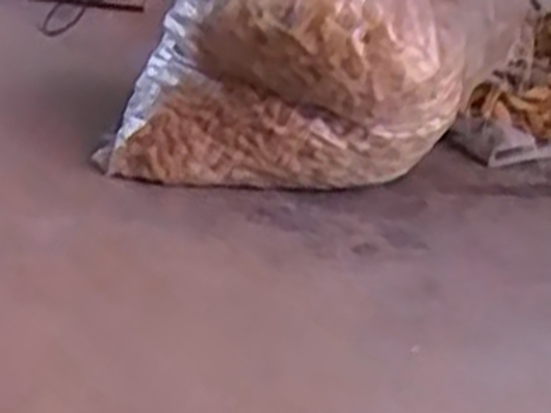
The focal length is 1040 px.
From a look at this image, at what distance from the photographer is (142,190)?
1427 mm

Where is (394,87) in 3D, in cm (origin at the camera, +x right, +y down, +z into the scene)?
(15.7, -15.6, 136.9)

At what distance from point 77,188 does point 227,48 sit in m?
0.28

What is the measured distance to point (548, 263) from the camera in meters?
1.34

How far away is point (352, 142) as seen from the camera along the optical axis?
4.649 feet

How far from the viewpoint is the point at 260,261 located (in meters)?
1.27

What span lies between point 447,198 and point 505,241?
0.11 metres

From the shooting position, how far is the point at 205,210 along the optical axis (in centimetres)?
138.3

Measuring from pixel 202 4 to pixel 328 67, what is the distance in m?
0.24

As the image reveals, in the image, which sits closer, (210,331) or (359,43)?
(210,331)

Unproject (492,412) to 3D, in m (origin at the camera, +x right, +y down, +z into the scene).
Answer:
(0.222, 0.211, 1.068)

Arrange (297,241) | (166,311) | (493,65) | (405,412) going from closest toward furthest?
1. (405,412)
2. (166,311)
3. (297,241)
4. (493,65)

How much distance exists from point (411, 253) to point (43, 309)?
468 mm

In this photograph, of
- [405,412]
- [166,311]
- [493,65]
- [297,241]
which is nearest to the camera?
[405,412]

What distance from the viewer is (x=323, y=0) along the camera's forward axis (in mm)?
1384

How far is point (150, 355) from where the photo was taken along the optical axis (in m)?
1.07

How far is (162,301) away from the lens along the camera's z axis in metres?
1.18

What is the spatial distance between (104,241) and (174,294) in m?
0.16

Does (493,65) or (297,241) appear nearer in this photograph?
(297,241)

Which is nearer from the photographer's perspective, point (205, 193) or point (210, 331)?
point (210, 331)

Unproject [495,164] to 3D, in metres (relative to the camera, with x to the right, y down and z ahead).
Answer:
(0.345, -0.066, 1.632)

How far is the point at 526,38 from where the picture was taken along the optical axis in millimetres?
1543

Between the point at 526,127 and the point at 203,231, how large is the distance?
659 millimetres
